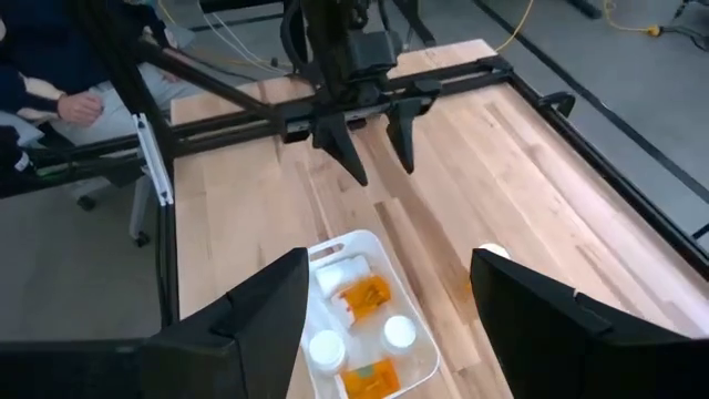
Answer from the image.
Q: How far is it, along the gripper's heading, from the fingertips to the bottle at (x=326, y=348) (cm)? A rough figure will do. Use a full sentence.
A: Along the gripper's pointing direction, the bottle at (x=326, y=348) lies ahead of the fingertips by 22 centimetres.
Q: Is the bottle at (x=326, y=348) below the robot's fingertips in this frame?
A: Yes.
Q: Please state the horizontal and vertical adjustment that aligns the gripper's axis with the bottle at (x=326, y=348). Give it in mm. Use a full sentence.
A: The sideways and vertical offset from the gripper's axis to the bottle at (x=326, y=348) is 49 millimetres to the left and 237 millimetres down.
